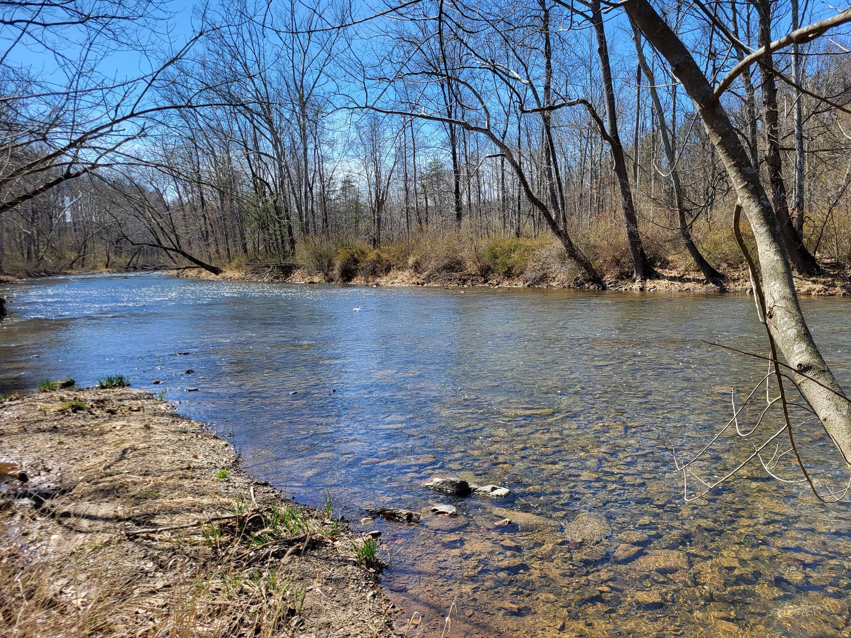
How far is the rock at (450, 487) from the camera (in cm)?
567.5
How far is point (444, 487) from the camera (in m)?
5.610
